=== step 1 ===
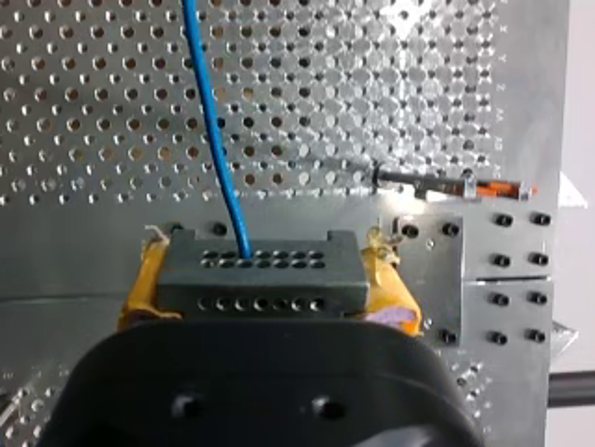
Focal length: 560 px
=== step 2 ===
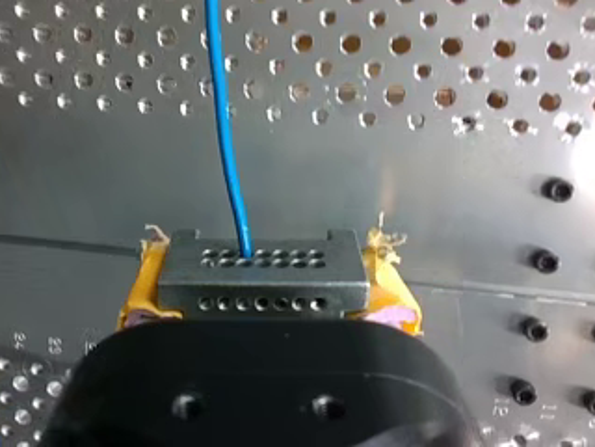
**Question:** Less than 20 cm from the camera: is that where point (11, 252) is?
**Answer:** No

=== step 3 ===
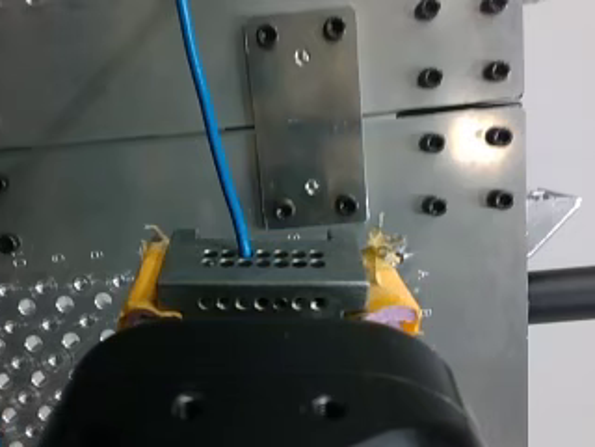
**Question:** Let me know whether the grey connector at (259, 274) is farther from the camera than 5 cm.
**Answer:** Yes

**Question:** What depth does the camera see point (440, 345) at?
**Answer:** 28.8 cm

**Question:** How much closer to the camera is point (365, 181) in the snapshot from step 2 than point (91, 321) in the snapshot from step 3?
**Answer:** 3.7 cm

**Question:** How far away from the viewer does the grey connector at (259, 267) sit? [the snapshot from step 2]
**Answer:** 11.5 cm

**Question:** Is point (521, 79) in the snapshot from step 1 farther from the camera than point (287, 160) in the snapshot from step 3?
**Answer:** Yes

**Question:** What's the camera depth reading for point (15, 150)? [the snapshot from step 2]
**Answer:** 26.5 cm

